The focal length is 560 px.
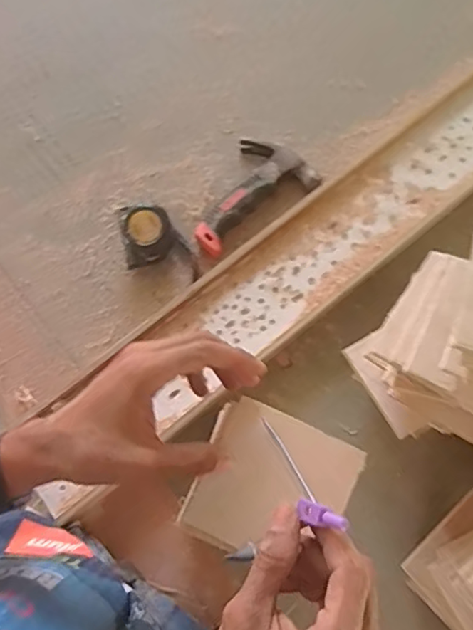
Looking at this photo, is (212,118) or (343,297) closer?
(343,297)

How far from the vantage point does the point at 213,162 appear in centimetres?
67.2

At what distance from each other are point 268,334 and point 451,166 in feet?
0.96

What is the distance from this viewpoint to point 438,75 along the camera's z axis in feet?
2.28

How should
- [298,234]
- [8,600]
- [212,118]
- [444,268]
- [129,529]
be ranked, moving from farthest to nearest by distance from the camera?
[212,118] → [298,234] → [129,529] → [444,268] → [8,600]

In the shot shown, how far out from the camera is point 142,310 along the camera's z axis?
0.62 metres

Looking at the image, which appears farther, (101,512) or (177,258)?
(177,258)

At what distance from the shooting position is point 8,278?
2.088 feet

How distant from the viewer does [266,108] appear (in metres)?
0.69

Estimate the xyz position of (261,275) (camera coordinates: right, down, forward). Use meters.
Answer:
(0.027, -0.043, 0.613)

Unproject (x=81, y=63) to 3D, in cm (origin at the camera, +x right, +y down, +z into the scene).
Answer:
(-19.8, -32.2, 71.3)

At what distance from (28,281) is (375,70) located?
1.632ft

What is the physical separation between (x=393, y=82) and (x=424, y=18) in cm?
10.2

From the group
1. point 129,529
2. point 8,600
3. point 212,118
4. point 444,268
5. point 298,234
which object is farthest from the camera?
point 212,118

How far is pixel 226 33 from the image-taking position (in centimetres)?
72.5

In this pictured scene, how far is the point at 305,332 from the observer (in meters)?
0.61

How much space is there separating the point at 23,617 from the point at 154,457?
4.96 inches

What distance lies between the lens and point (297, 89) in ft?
2.28

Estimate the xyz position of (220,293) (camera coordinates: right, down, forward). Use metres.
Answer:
(-0.018, -0.023, 0.612)

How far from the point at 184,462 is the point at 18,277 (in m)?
0.37

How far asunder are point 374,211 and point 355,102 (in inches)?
6.18

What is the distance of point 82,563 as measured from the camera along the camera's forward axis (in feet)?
1.47

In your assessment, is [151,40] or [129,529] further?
[151,40]
